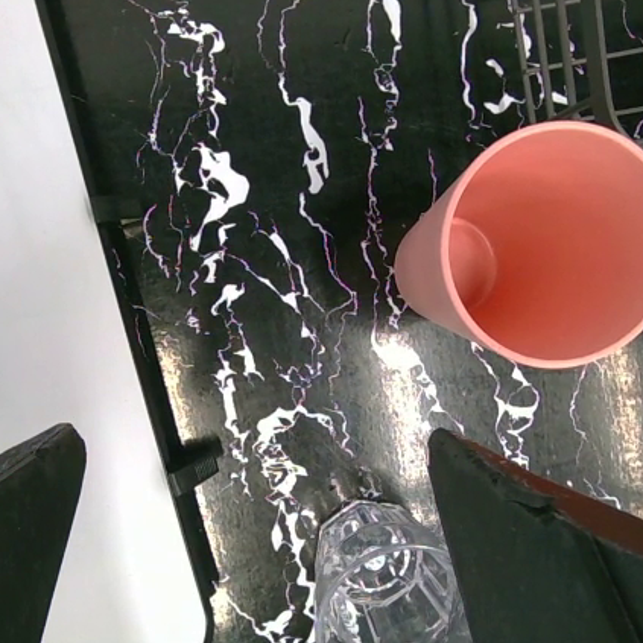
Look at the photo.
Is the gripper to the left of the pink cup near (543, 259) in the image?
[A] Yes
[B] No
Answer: [A]
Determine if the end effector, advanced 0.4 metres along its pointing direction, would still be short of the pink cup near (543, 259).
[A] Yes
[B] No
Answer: [B]
